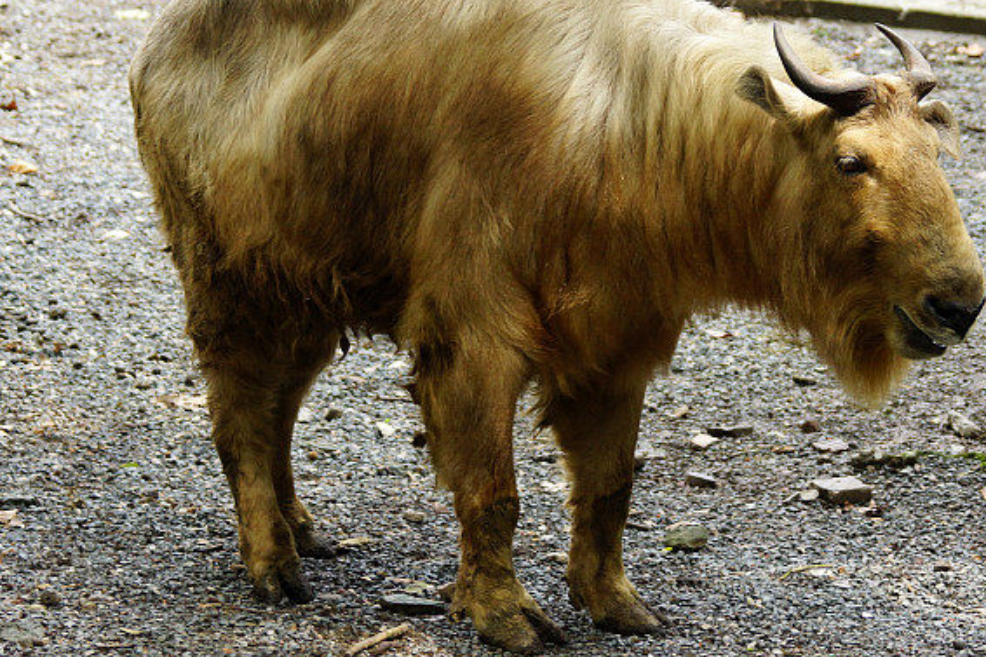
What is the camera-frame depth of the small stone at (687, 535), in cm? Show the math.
Opposite edges: (664, 536), (710, 536)
Actual size across the view ≈ 14.9 cm
Size in pixels = 710 − 664 = 46 px
Focal length ≈ 3160 px
Depth = focal length × actual size ÷ size in pixels = 3160 × 14.9 ÷ 46 = 1023.6 cm
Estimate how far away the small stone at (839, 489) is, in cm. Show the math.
Opposite edges: (817, 493), (872, 488)
Actual size across the view ≈ 18.3 cm
Size in pixels = √((872 − 817)² + (493 − 488)²) = 55 px
Depth = focal length × actual size ÷ size in pixels = 3160 × 18.3 ÷ 55 = 1051.4 cm
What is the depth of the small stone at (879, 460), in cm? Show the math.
Opposite edges: (850, 459), (917, 459)
Actual size across the view ≈ 23.6 cm
Size in pixels = 917 − 850 = 67 px
Depth = focal length × actual size ÷ size in pixels = 3160 × 23.6 ÷ 67 = 1113.1 cm
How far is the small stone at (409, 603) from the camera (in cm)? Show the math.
Opposite edges: (379, 600), (447, 610)
Actual size across the view ≈ 19.7 cm
Size in pixels = √((447 − 379)² + (610 − 600)²) = 69 px
Depth = focal length × actual size ÷ size in pixels = 3160 × 19.7 ÷ 69 = 902.2 cm
